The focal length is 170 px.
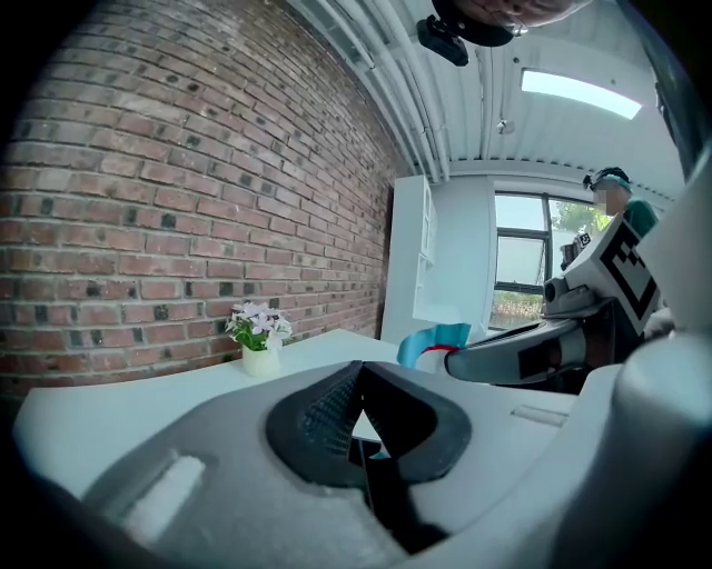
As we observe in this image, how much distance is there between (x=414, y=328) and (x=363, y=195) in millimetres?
1016

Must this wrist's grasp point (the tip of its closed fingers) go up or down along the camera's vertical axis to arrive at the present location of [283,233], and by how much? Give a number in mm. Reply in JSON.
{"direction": "up", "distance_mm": 233}

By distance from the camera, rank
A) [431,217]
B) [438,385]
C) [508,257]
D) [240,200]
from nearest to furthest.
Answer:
[438,385], [240,200], [431,217], [508,257]

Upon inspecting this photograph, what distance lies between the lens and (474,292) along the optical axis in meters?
1.996

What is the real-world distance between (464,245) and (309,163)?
2202 millimetres

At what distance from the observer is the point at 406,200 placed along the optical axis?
125.1cm

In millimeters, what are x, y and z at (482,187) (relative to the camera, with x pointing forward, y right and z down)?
(1921, 1793, -1382)

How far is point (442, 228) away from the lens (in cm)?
219.6

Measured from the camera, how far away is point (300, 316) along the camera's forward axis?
697 mm

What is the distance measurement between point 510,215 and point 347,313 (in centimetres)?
285.5

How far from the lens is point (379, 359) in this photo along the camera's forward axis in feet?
1.945

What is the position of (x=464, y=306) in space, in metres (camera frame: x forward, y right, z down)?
(2.047, 1.433, 0.327)

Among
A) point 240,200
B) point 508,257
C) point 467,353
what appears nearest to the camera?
point 467,353

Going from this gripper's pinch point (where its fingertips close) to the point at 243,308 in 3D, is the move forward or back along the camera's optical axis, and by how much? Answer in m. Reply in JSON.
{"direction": "forward", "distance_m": 0.311}

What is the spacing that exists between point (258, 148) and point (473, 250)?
2472 millimetres

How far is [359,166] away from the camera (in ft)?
3.084

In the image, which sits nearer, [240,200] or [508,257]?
[240,200]

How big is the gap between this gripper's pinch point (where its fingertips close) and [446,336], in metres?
0.066

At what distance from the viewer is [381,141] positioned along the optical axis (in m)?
1.146

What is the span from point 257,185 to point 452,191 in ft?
8.512

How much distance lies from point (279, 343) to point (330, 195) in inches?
27.58

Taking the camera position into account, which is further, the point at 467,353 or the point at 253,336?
the point at 253,336

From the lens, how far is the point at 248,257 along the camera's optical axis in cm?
48.1

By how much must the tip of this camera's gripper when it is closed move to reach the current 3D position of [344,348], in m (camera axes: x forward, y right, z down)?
(0.550, -0.067, 0.219)

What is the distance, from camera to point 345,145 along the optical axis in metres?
0.795

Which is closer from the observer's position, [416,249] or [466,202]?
[416,249]

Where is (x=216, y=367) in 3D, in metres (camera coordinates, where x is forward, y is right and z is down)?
(0.372, -0.414, 0.249)
